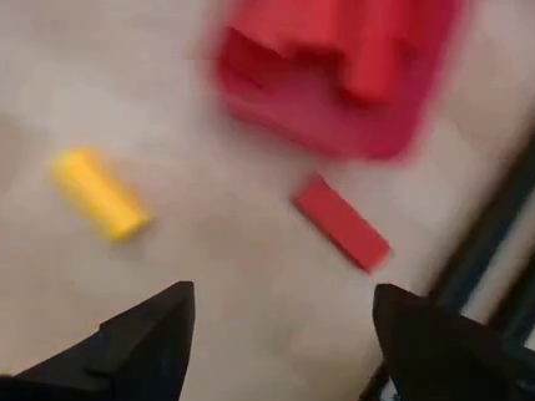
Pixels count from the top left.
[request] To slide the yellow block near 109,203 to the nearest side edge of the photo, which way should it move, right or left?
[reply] left
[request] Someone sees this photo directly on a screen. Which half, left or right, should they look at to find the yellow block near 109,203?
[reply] left
